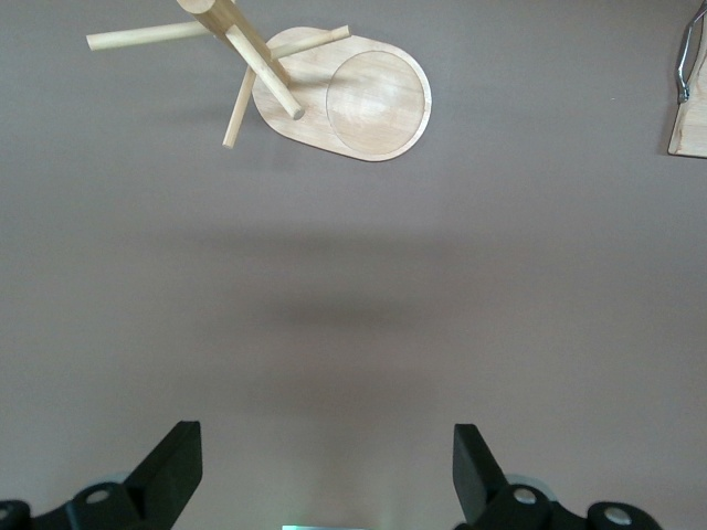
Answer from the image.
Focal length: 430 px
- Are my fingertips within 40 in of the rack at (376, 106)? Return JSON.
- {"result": true}
